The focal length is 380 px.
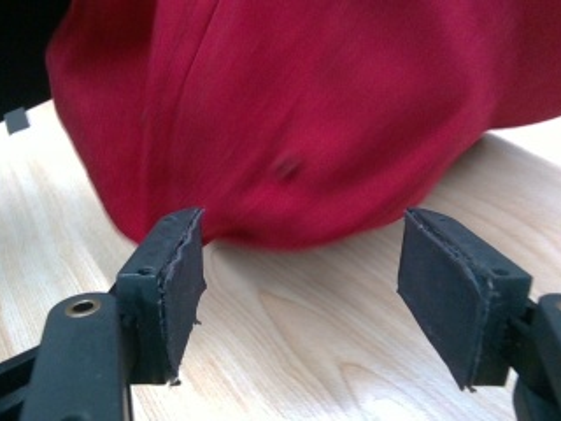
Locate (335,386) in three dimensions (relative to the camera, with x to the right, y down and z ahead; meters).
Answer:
(0.024, 0.077, 0.166)

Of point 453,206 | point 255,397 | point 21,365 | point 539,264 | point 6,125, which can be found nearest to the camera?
point 21,365

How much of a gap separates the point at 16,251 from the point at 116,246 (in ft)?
0.241

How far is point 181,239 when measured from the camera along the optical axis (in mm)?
85

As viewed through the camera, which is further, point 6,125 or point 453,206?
point 6,125

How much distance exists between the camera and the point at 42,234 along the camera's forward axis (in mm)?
258

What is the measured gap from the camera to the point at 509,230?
21.0cm

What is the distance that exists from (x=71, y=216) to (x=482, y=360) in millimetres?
272

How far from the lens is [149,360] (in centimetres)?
7.2

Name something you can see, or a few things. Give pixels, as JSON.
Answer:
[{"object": "cap", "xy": [319, 106]}]

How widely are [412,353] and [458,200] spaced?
0.102 meters

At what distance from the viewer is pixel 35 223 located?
0.267 m

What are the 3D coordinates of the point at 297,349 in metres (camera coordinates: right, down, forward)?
(0.008, 0.065, 0.179)

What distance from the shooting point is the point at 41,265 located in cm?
23.8

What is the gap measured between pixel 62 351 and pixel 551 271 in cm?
21.3

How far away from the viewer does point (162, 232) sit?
0.088 m

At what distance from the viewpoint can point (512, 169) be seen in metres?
0.241

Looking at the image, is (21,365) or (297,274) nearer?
(21,365)
